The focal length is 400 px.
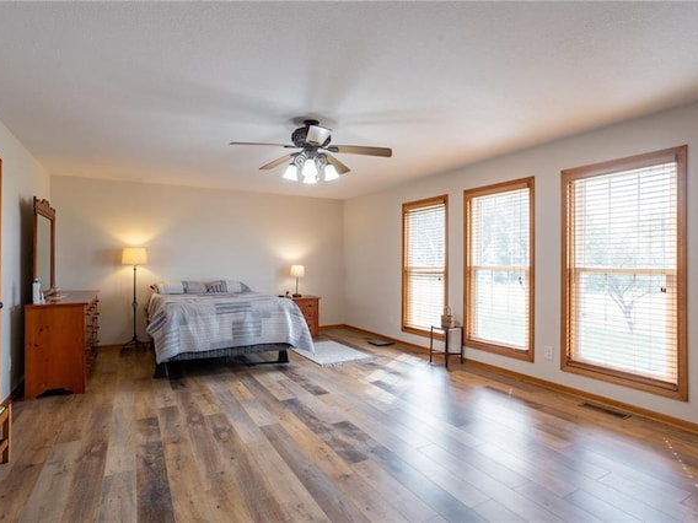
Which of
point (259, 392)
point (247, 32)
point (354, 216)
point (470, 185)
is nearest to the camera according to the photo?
point (247, 32)

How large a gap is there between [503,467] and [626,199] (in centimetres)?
242

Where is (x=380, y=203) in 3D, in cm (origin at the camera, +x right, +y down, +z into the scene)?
(50, -94, 645)

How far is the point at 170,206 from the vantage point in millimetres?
5896

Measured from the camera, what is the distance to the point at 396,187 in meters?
6.06

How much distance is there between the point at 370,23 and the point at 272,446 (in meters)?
2.53

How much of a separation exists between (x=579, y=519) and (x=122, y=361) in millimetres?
4791

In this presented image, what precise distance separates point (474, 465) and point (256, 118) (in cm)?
288

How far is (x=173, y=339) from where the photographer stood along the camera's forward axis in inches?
158

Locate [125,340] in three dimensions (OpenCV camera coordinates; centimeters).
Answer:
(-316, 112, 558)

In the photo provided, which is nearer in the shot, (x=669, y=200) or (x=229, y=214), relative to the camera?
(x=669, y=200)

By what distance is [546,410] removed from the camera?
3.32 m

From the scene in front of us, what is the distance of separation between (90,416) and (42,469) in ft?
2.74

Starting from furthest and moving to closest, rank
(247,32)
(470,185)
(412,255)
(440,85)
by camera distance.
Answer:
(412,255) > (470,185) > (440,85) > (247,32)

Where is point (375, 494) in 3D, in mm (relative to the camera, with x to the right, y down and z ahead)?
(136, 1215, 2093)

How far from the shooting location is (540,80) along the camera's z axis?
2544mm

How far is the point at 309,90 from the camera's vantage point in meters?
2.66

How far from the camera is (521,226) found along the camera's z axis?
425cm

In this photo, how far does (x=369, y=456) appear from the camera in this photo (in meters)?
2.51

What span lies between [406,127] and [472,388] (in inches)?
99.0

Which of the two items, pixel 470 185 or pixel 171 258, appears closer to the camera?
pixel 470 185

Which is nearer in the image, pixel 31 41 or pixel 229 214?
pixel 31 41

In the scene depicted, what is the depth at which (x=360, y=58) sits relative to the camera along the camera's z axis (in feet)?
7.38
